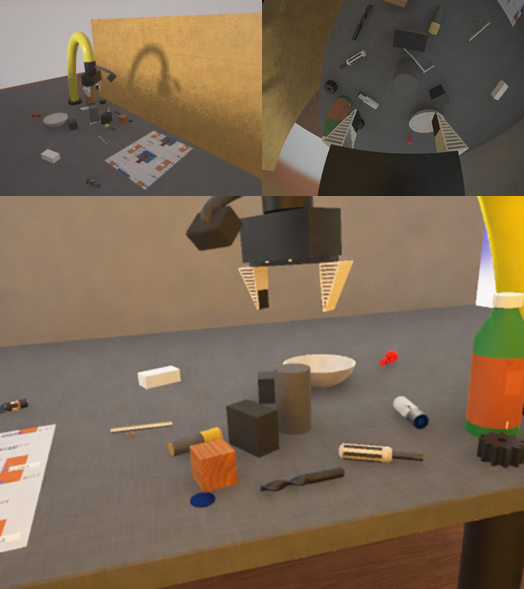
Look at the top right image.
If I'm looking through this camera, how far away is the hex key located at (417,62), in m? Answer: Looks like 0.23 meters.
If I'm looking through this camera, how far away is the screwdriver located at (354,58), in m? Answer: Looks like 0.23 meters.
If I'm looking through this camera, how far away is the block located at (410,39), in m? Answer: Looks like 0.16 meters.
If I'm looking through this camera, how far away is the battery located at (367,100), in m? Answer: Looks like 0.31 meters.
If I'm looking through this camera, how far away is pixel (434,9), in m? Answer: Looks like 0.15 meters.
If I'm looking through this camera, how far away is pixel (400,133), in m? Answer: Looks like 0.46 meters.
